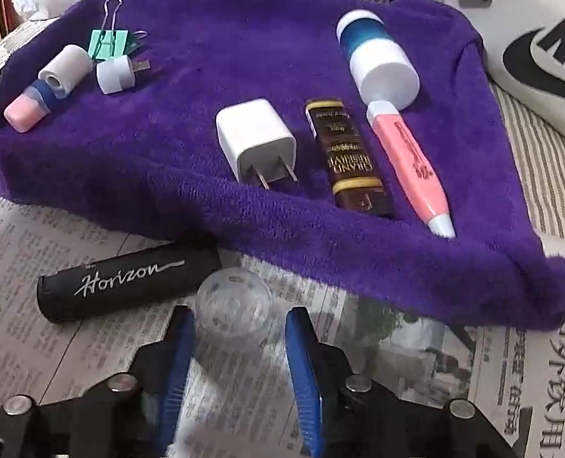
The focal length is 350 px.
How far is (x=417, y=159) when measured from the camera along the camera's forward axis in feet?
0.51

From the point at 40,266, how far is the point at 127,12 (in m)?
0.24

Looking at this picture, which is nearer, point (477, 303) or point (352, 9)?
point (477, 303)

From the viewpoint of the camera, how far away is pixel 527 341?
123 millimetres

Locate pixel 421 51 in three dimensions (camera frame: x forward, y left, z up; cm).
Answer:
(21.7, -10.4, 12.7)

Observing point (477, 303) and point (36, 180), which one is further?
point (36, 180)

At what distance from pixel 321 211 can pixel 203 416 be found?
0.08 meters

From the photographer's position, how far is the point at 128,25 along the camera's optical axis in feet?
0.82

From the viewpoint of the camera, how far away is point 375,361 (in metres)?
0.12

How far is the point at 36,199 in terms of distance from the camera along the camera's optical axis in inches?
5.94

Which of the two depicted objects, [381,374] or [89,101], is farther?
[89,101]

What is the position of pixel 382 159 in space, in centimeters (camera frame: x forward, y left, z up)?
(17.0, -5.1, 3.5)

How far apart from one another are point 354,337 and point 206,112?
0.14 meters

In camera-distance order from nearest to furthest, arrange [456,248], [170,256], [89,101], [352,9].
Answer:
[456,248] → [170,256] → [89,101] → [352,9]

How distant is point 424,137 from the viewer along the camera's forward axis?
18.1 centimetres

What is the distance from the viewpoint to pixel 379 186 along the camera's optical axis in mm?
150

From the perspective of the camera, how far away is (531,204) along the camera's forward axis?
0.17m

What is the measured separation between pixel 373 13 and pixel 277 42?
0.07 metres

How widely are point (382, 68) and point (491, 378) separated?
157mm

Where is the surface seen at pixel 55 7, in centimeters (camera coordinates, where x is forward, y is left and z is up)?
(29.4, 26.5, 27.4)

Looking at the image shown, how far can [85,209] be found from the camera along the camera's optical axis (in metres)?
0.14

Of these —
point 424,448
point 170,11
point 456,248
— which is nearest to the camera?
point 424,448
